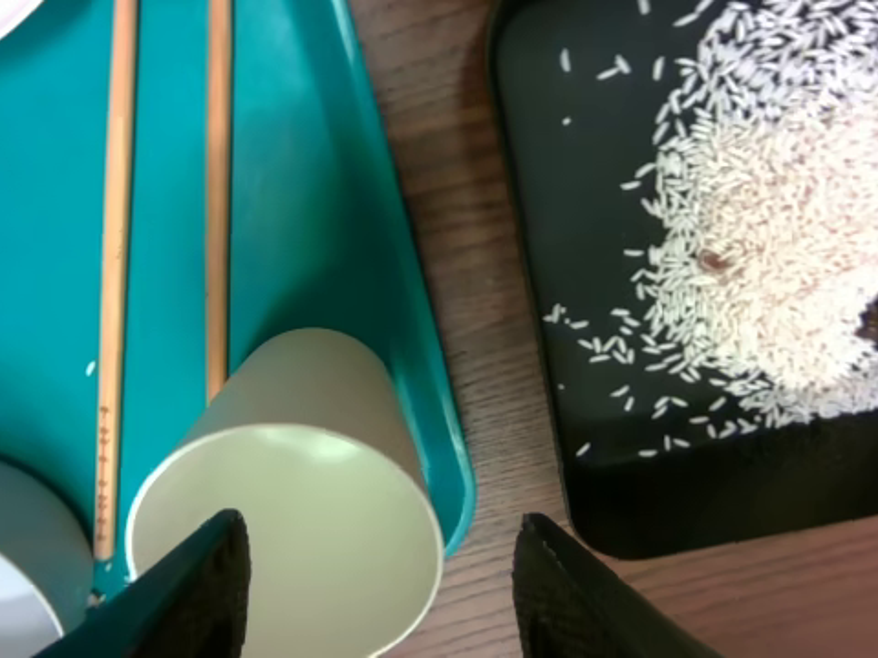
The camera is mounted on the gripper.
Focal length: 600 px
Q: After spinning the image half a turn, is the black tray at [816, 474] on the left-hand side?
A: Yes
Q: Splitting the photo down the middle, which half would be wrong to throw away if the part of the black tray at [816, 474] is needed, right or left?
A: Right
